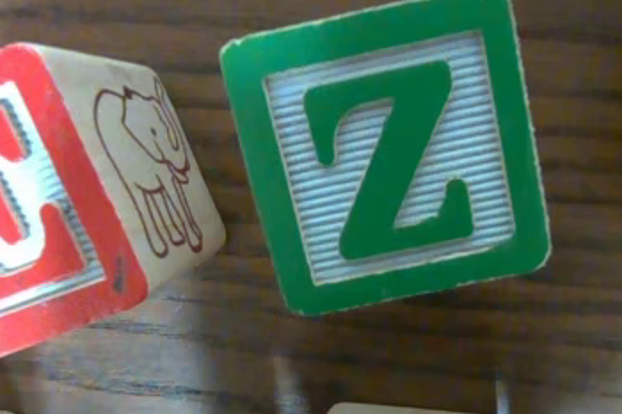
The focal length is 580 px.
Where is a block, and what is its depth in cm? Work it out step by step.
Pixel: (381, 107)
Opposite edges: (361, 11), (420, 293)
Apparent span = √((420 - 361)² + (293 - 11)²) = 288 px
True span ≈ 2.9 cm
Depth = focal length × true span / apparent span = 580 × 2.9 / 288 = 5.8 cm
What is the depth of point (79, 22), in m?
0.086
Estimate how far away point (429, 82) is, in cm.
5.8
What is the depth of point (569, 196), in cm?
9.0
